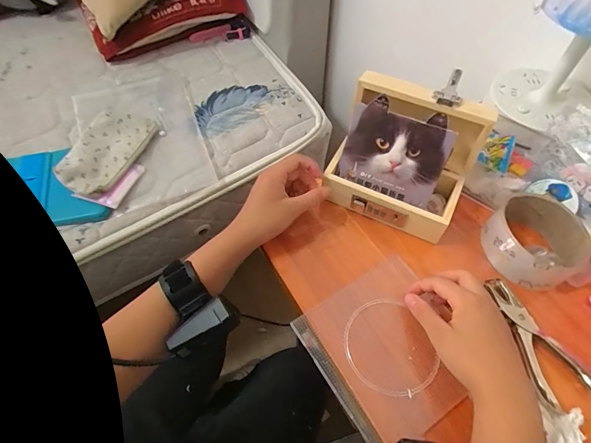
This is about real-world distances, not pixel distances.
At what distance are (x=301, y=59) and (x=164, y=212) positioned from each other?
57.1 cm

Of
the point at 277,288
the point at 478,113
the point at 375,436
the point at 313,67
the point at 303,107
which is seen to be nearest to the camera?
the point at 375,436

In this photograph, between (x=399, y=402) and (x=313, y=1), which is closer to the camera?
(x=399, y=402)

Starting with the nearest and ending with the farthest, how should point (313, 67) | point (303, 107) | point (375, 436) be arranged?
point (375, 436) → point (303, 107) → point (313, 67)

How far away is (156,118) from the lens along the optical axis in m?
0.741

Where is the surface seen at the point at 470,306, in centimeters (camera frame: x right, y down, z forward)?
(14.9, 7.3, 30.7)

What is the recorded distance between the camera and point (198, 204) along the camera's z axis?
0.682 metres

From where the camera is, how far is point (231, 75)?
86.6cm

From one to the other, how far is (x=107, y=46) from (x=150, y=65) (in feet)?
0.341

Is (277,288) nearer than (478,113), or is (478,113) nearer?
(478,113)

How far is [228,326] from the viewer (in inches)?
13.35

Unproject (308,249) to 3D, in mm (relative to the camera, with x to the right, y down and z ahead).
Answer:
(15, 32, 409)

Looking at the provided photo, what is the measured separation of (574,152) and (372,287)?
0.887ft

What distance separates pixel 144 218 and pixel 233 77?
0.414m

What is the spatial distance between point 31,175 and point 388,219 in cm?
65.7

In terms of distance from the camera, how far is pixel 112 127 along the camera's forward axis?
710 mm

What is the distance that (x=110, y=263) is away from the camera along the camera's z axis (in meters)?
0.664

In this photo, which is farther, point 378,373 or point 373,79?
point 373,79

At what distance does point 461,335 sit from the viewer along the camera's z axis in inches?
11.85

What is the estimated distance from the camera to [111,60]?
2.902 feet

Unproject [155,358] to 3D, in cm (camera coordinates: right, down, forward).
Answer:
(-13.6, 13.3, 35.0)

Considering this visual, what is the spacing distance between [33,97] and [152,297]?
697 millimetres

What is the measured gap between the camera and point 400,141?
382 mm
